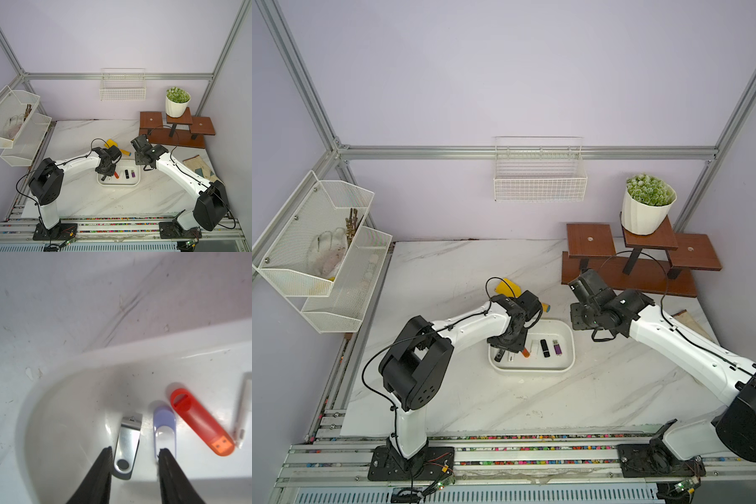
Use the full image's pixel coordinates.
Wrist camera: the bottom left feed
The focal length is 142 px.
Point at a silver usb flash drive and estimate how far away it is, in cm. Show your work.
Position in the image: (128, 444)
Edge pixels: (120, 479), (133, 415)
Apparent size = √((133 − 120)² + (479 − 415)²) = 65 px
Physical size ≈ 5.6 cm
Distance = focal length × physical size ÷ apparent size = 142 × 5.6 ÷ 65 = 12.2 cm
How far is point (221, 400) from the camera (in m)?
0.111
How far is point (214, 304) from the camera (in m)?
0.098
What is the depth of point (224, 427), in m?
0.116
